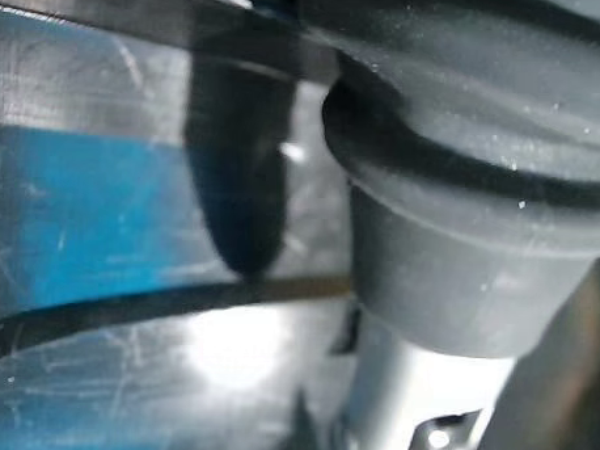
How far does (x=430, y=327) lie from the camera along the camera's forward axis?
4.04 inches

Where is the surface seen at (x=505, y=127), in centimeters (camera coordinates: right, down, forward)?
(3.7, -1.7, 7.5)

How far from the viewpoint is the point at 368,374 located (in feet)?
0.425

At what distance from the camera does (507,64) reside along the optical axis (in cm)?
6.8

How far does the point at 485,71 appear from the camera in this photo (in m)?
0.070

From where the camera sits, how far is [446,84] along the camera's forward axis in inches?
2.96

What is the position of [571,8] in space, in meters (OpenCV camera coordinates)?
(0.041, -0.032, 0.064)

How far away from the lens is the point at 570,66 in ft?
0.215

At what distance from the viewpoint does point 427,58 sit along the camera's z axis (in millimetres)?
74

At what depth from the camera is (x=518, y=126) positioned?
7.4 cm

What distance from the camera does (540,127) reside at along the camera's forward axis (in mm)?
72

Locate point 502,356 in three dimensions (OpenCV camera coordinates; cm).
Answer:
(5.3, 3.5, 10.5)
